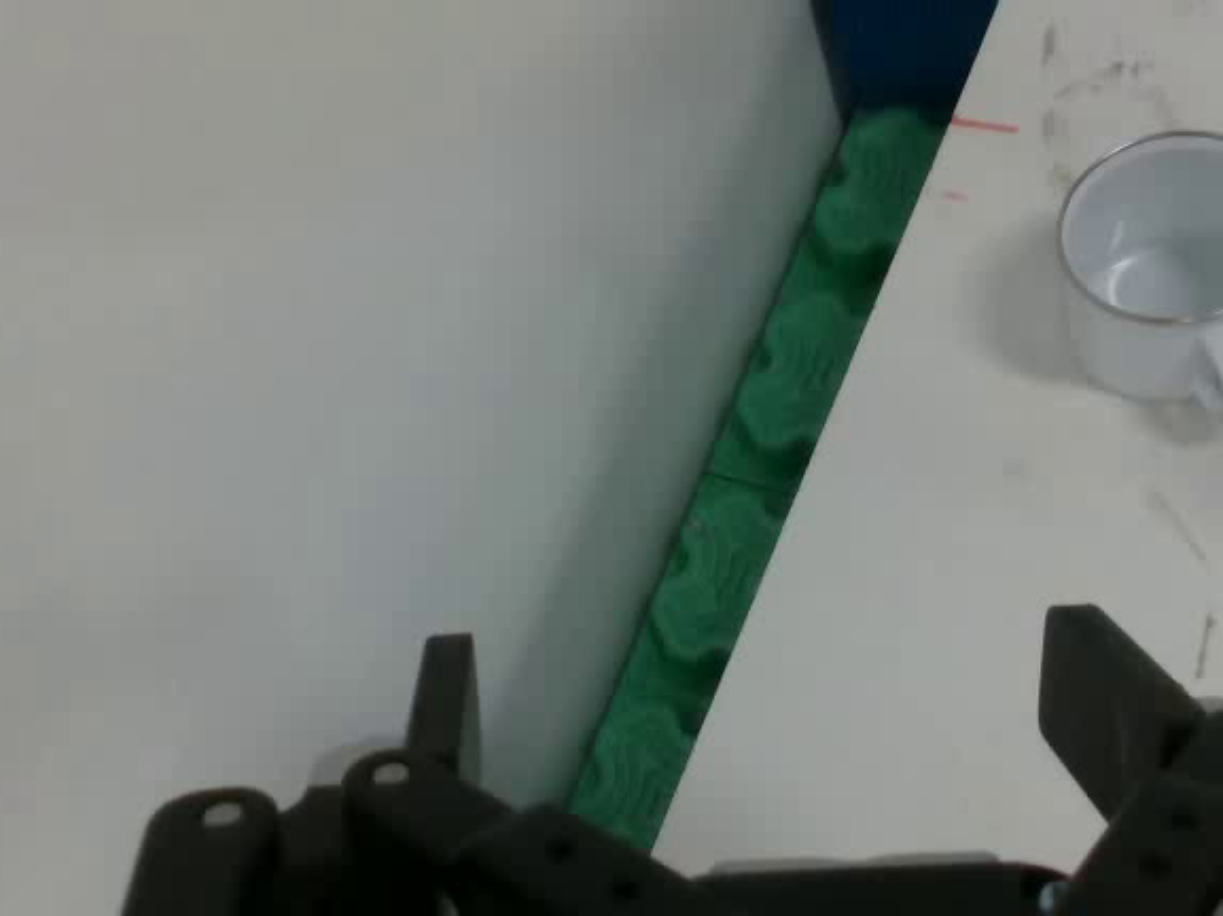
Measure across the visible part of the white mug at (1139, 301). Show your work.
True size: about 10.5 cm
Opposite edges: (1139, 138), (1139, 397)
Apparent size = 397 - 138 = 259 px
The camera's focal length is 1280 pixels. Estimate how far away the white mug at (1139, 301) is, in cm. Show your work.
Depth = focal length * true size / apparent size = 1280 * 10.5 / 259 = 51.9 cm
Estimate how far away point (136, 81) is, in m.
0.41
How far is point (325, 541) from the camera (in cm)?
54.0
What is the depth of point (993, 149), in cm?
62.0
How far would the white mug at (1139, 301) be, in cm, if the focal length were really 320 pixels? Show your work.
Depth = focal length * true size / apparent size = 320 * 10.5 / 259 = 13.0 cm
